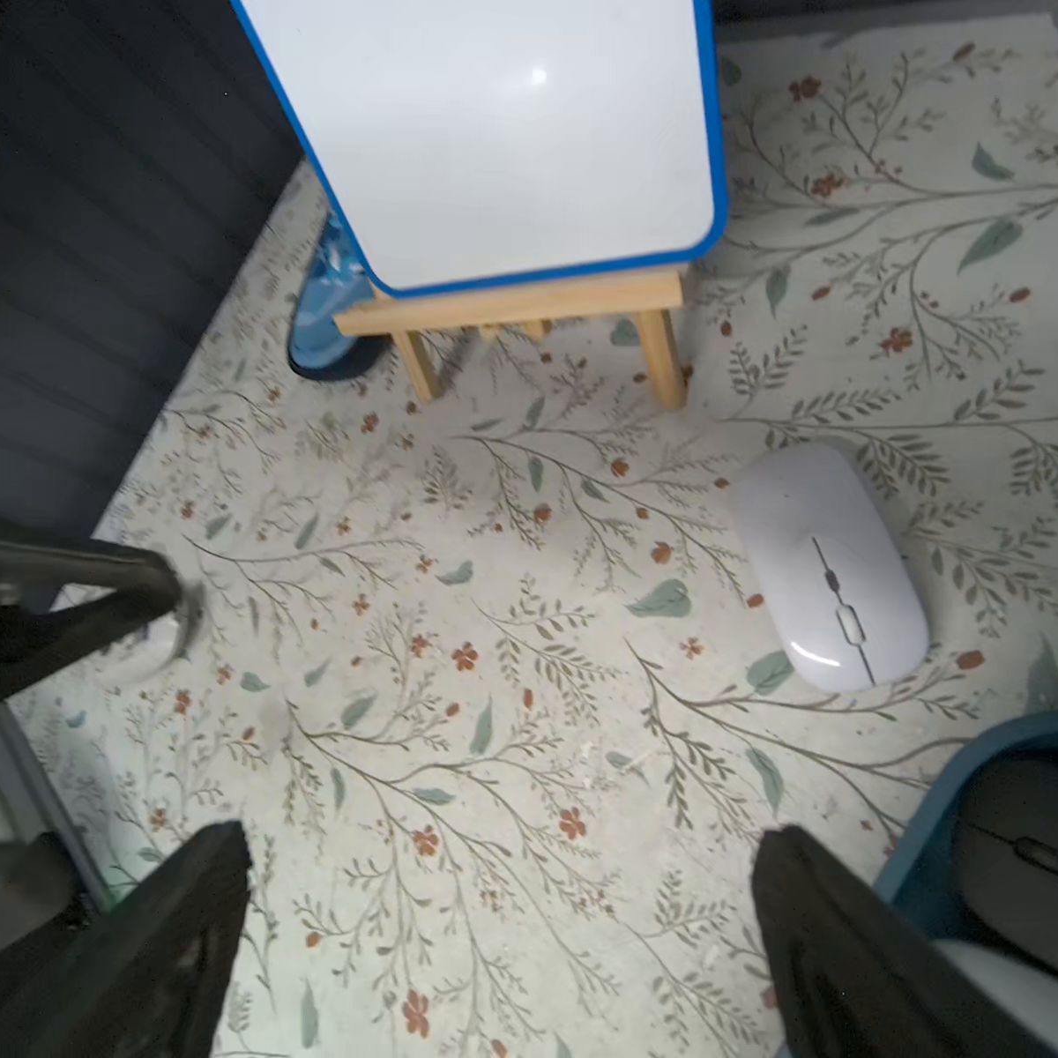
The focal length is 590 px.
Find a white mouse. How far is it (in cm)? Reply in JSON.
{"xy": [846, 607], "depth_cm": 26.1}
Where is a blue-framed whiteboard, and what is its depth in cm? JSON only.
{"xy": [511, 130], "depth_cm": 26.0}
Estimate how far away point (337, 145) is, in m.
0.305
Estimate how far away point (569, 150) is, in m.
0.255
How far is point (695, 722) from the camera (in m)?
0.287
